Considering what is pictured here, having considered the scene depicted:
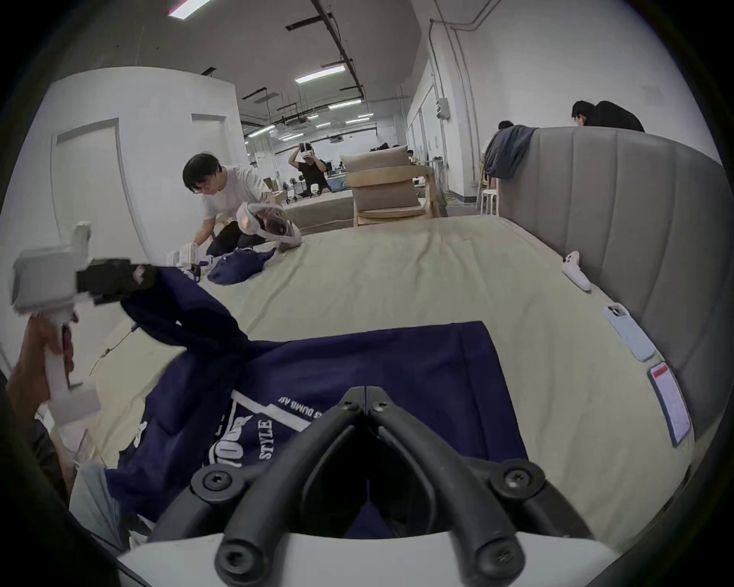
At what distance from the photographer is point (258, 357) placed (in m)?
0.32

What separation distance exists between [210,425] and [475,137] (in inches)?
154.10

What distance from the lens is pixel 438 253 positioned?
1.907ft

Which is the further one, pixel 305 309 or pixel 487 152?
pixel 487 152

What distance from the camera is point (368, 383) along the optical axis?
0.855 feet

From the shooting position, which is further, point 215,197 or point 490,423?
point 215,197

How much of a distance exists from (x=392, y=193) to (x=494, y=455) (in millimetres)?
1287

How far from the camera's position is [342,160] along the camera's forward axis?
1.15 metres

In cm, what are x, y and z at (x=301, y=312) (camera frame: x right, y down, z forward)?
(-13.7, 3.9, 44.3)

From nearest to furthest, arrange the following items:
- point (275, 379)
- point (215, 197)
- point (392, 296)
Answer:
point (275, 379), point (392, 296), point (215, 197)

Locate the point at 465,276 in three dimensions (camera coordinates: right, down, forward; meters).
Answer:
(0.222, -0.039, 0.459)

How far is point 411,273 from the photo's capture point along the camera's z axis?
19.93 inches

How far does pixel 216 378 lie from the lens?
260 millimetres

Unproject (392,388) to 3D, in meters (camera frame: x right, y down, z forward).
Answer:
(0.032, 0.117, 0.254)

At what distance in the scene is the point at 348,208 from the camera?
190.7cm

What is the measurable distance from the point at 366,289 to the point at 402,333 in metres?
0.18

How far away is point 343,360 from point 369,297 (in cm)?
18.3

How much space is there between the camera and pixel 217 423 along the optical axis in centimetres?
22.1

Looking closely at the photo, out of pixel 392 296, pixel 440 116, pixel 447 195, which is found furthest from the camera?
pixel 447 195

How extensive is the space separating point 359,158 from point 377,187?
203 millimetres

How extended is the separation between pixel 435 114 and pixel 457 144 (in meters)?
1.39

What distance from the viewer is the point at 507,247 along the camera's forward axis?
0.55 meters

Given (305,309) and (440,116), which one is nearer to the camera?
(305,309)
